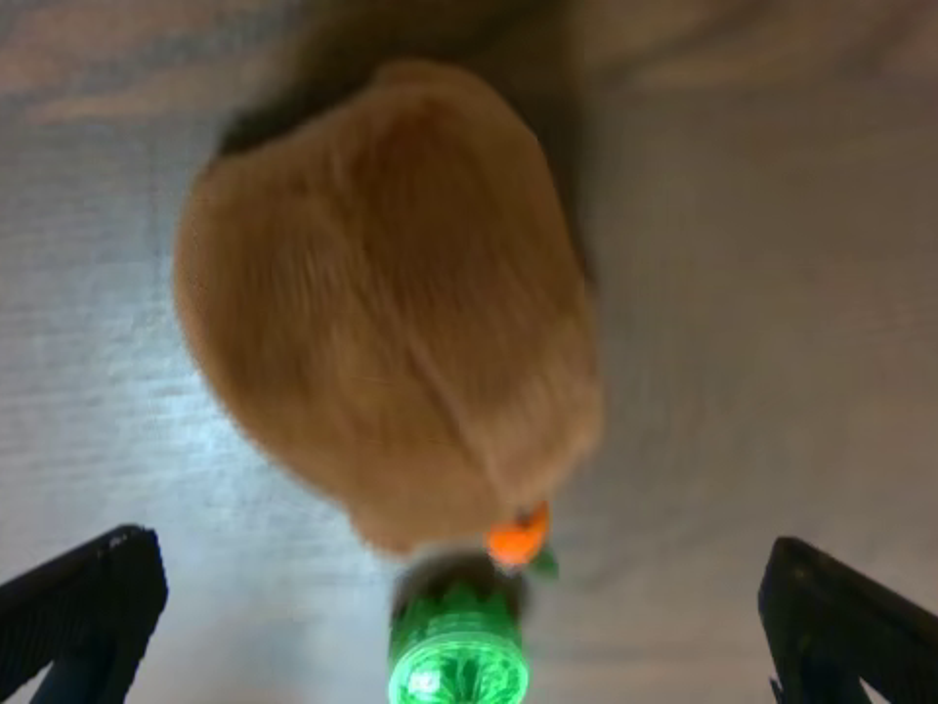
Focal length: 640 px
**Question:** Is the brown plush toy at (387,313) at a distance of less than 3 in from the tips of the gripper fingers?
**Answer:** Yes.

